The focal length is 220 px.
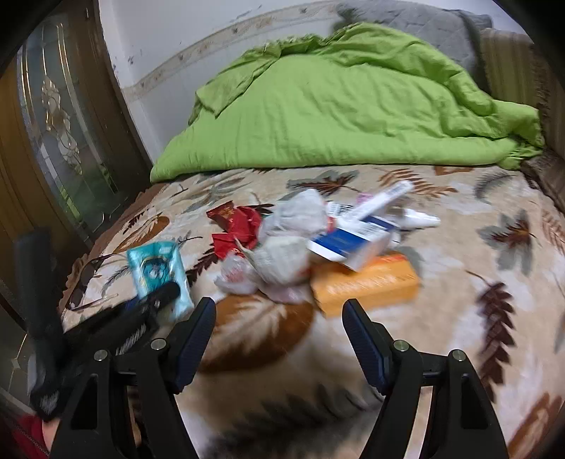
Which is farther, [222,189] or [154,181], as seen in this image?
[154,181]

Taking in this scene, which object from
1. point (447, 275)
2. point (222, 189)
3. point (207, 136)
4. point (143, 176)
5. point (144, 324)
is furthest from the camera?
point (143, 176)

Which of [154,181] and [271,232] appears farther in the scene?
[154,181]

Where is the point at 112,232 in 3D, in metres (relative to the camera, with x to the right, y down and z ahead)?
(-0.494, -0.035, 0.505)

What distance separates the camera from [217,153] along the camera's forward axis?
1.762ft

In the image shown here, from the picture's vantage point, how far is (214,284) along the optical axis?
26.4 cm

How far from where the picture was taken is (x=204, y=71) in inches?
27.64

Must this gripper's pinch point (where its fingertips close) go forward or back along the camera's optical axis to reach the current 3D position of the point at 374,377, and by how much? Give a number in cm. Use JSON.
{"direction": "back", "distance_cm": 6.5}

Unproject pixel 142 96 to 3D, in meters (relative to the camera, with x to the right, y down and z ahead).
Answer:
(-0.746, -0.807, 0.799)

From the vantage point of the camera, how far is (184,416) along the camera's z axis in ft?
0.466

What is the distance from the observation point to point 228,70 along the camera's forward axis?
56.0 cm

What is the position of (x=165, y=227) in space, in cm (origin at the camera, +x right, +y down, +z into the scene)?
(-24.6, -3.6, 42.5)

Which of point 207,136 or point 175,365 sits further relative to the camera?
point 207,136

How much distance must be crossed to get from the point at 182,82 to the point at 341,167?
2.953 feet

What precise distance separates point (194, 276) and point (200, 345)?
21.6cm

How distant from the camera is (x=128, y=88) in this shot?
72.5 centimetres

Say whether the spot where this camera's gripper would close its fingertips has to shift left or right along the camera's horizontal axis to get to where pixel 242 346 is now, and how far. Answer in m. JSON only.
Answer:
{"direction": "left", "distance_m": 0.036}

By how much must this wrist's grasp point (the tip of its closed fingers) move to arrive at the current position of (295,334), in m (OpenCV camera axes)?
(0.014, 0.048, 0.061)

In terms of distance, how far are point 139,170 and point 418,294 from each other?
1250 millimetres

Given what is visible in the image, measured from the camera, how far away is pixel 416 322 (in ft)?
0.533

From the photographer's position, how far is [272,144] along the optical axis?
0.490 meters

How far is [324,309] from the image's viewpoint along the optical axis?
0.627 feet

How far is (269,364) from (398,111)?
23.59 inches

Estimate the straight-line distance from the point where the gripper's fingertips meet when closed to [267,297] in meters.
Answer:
0.110

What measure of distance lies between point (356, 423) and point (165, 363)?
14.4 centimetres

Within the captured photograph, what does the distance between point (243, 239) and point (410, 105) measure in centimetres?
54.2

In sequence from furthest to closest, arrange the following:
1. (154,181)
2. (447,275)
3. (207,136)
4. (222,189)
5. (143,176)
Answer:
(143,176)
(154,181)
(207,136)
(222,189)
(447,275)
